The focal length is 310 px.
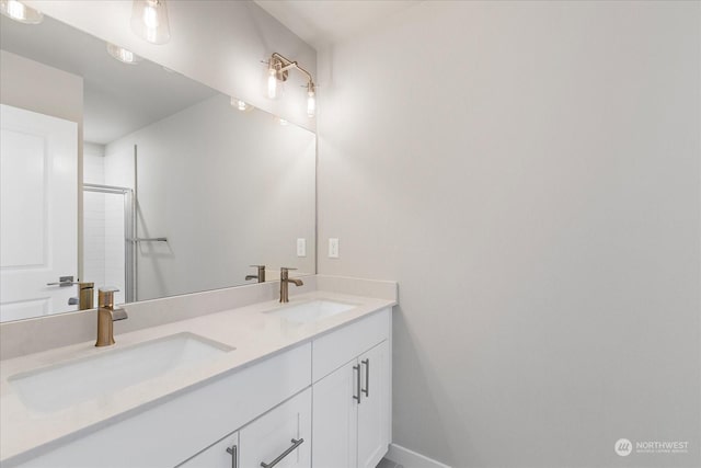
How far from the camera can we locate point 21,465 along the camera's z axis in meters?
0.51

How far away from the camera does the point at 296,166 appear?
75.2 inches

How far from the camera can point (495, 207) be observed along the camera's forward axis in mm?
1413

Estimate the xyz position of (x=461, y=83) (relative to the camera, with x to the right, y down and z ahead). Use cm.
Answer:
(54, -73, 149)

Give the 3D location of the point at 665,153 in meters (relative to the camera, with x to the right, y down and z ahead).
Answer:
(1.13, -0.29, 1.11)

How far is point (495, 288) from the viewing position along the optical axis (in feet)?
4.63

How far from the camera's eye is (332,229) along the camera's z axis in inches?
76.1

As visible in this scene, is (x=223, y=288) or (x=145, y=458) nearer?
(x=145, y=458)

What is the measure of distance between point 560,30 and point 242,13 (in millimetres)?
1455

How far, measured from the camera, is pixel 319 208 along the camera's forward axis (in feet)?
6.57

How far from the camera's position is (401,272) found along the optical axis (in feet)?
5.48

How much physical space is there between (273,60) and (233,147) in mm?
529

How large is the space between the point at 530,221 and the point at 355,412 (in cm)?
112

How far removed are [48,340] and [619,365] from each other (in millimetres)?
1968

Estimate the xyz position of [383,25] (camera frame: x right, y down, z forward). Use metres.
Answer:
(0.19, -1.17, 1.72)

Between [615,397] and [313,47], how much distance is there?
2.36 metres

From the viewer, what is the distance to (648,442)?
1.13 m

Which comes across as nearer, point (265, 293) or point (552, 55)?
point (552, 55)

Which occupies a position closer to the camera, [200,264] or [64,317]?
[64,317]

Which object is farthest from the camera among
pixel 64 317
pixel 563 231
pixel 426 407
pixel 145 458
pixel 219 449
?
pixel 426 407

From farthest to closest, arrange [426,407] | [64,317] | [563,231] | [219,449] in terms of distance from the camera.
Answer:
[426,407] → [563,231] → [64,317] → [219,449]

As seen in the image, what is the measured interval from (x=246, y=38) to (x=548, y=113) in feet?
4.81

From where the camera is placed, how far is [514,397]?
4.49 feet
